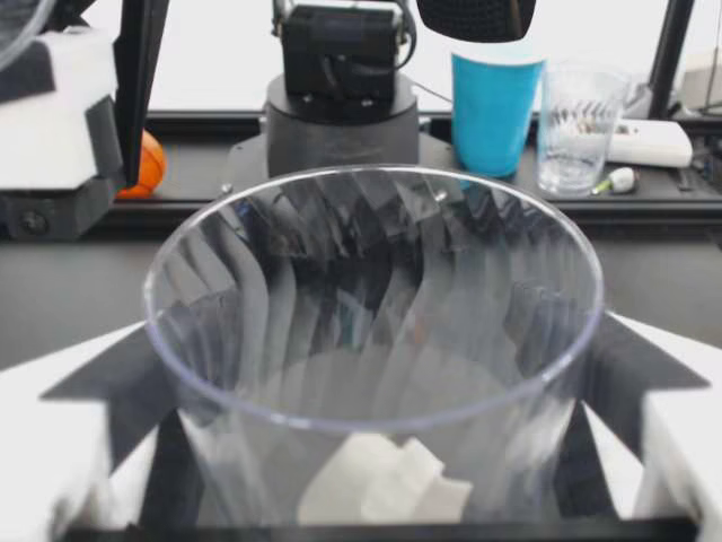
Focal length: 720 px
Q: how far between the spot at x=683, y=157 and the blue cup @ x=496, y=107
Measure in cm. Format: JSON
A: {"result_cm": 19.8}
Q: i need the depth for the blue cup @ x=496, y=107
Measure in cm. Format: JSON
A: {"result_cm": 61.1}
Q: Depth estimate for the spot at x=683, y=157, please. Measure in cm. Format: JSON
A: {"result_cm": 67.4}
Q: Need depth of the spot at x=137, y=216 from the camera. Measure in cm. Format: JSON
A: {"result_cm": 57.6}
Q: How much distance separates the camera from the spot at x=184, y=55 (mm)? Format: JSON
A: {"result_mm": 767}
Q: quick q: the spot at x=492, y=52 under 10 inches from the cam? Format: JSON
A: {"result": false}
